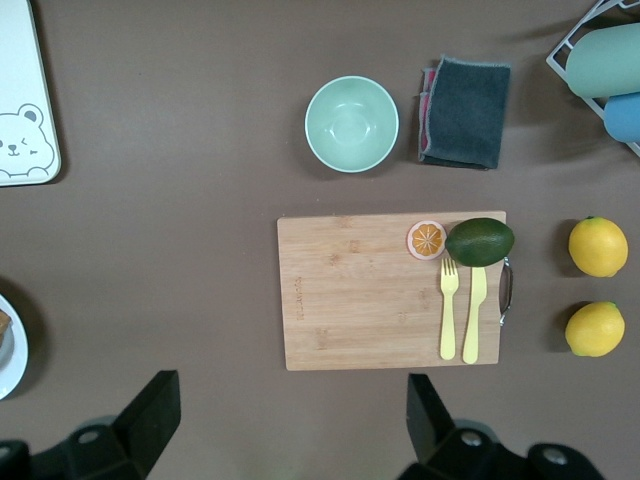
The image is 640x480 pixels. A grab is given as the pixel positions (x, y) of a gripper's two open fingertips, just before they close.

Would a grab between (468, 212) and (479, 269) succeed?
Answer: Yes

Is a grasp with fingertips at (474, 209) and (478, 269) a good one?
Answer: Yes

